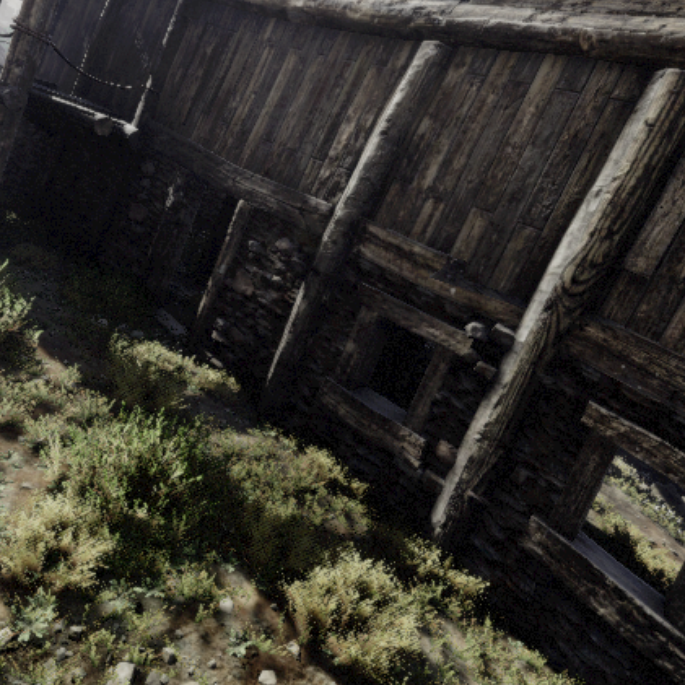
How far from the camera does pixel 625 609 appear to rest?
451 centimetres

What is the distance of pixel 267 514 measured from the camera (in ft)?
14.6

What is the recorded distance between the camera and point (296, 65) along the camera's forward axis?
22.1ft

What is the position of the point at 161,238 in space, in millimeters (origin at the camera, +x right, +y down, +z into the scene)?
(-2851, -1641, 7792)

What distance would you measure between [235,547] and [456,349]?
275cm

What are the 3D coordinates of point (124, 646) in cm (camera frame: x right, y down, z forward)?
(-126, 174, 296)

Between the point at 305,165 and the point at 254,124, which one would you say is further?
the point at 254,124

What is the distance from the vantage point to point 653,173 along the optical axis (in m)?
4.56

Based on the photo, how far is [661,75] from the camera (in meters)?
4.52

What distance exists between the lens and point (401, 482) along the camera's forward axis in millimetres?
5549

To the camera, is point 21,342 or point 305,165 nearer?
point 21,342

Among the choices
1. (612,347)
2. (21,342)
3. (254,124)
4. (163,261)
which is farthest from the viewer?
(163,261)

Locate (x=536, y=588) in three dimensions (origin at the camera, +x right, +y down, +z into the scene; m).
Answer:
(1.63, 2.10, 4.88)

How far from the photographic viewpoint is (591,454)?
4717 mm

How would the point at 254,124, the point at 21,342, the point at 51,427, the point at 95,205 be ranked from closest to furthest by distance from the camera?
1. the point at 51,427
2. the point at 21,342
3. the point at 254,124
4. the point at 95,205

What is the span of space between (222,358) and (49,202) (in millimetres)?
6070

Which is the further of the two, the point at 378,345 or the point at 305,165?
the point at 305,165

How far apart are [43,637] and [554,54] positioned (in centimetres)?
612

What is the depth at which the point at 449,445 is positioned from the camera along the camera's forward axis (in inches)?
208

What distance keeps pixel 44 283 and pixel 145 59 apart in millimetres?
4403

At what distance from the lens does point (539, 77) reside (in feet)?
16.8

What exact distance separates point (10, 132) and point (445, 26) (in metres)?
6.08

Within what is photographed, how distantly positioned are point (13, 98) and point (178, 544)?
6.52 metres
